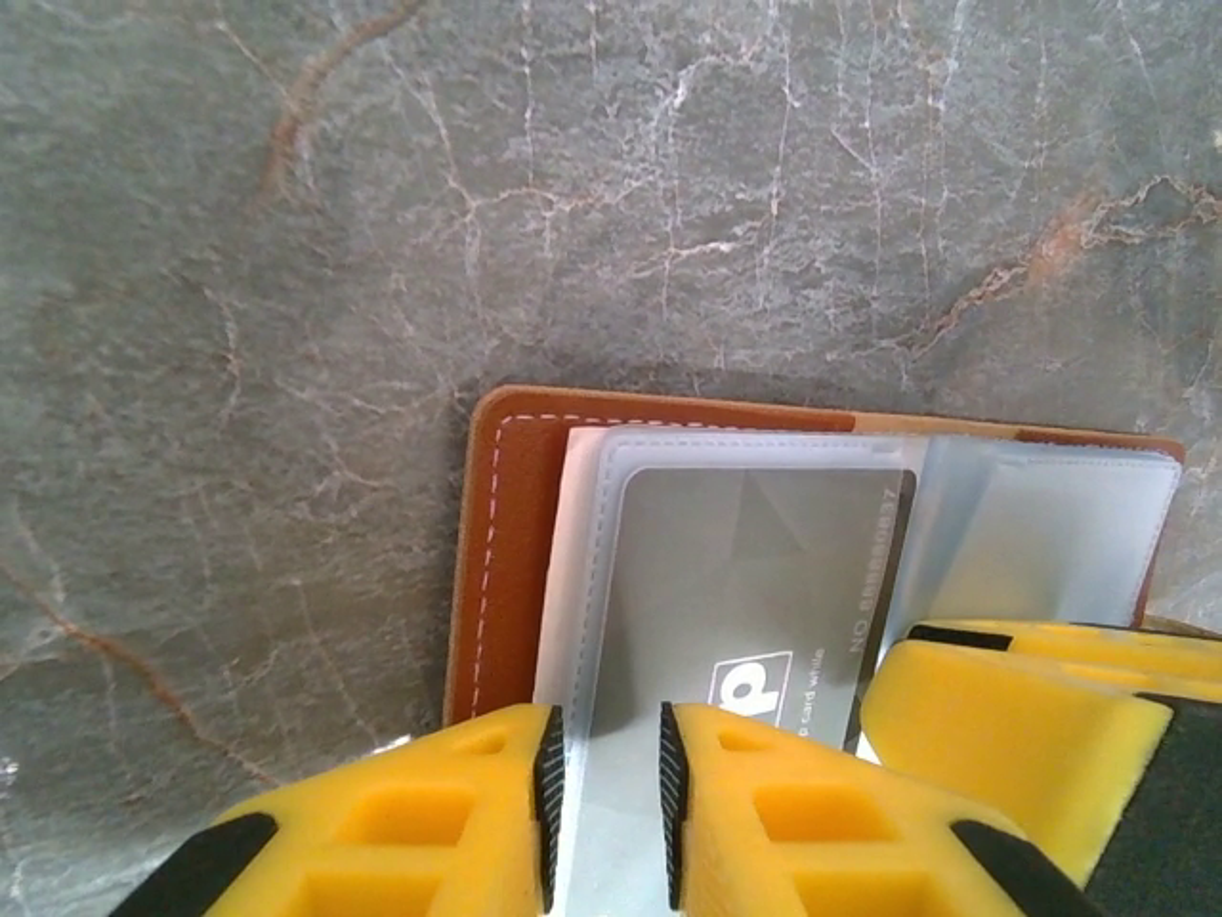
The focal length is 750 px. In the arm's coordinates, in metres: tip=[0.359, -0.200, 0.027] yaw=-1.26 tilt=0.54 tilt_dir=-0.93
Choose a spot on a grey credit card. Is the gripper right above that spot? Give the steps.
Grey credit card: at (753, 577)
Where the gripper would land: (597, 722)
Error right in the image ≈ 0.025 m
Error up in the image ≈ 0.014 m
Image right, in the arm's axes = (cos(yaw), sin(yaw)) = (cos(-1.26), sin(-1.26)) = (0.306, -0.952)
Image up, in the arm's axes = (-sin(yaw), cos(yaw)) = (0.952, 0.306)
Move = error right × image right + error up × image up = 0.025 × (0.306, -0.952) + 0.014 × (0.952, 0.306) = (0.021, -0.020) m
Goal = tip + move = (0.359, -0.200) + (0.021, -0.020) = (0.380, -0.220) m
Length of the move = √(0.021² + (-0.020)²) = 0.029 m
Lined up (within 0.02 m)? 0.029 ≥ 0.02, so no
